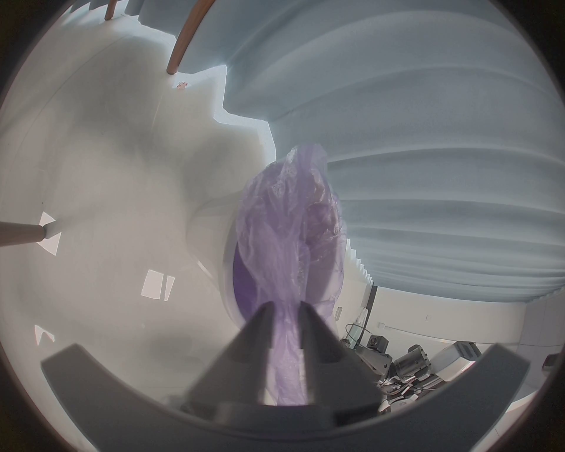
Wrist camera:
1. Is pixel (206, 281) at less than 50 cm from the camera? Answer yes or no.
yes
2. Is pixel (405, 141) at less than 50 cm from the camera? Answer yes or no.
yes
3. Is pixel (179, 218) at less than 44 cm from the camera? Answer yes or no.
yes
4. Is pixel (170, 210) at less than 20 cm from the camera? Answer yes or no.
no
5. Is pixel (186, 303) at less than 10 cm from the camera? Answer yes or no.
no
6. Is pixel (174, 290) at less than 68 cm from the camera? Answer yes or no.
yes
